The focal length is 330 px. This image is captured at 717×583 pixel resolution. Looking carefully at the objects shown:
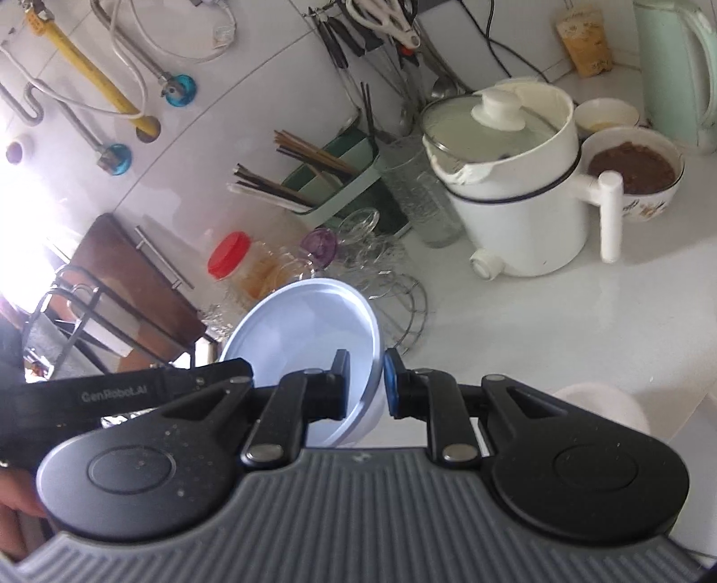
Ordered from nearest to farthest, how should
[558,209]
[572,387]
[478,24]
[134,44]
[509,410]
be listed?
[509,410] < [572,387] < [558,209] < [134,44] < [478,24]

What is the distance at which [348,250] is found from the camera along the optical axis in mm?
430

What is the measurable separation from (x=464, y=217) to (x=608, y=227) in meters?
0.165

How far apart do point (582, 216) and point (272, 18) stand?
20.94 inches

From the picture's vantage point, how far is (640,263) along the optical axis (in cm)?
29.1

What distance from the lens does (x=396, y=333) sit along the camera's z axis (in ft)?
1.428

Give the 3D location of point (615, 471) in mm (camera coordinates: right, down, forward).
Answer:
(47, 36, 40)

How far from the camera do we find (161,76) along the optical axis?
14.32 inches

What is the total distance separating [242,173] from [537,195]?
0.397m

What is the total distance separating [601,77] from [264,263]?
86.3 cm

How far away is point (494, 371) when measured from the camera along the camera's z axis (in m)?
0.333

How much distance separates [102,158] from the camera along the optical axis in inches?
15.24

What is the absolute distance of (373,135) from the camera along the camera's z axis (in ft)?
1.548

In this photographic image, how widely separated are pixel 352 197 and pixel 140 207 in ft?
1.246

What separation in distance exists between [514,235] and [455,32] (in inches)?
17.81

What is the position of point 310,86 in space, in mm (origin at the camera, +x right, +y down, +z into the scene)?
(-88, -317, 477)

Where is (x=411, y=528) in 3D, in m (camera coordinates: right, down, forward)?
(0.007, 0.037, 0.038)

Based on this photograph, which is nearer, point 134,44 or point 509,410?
point 509,410

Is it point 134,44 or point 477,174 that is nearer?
point 477,174

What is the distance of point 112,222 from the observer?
1.511 ft

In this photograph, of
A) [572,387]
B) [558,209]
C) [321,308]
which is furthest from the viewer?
[558,209]

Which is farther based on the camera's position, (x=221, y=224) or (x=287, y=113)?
(x=221, y=224)

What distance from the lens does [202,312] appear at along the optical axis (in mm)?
566
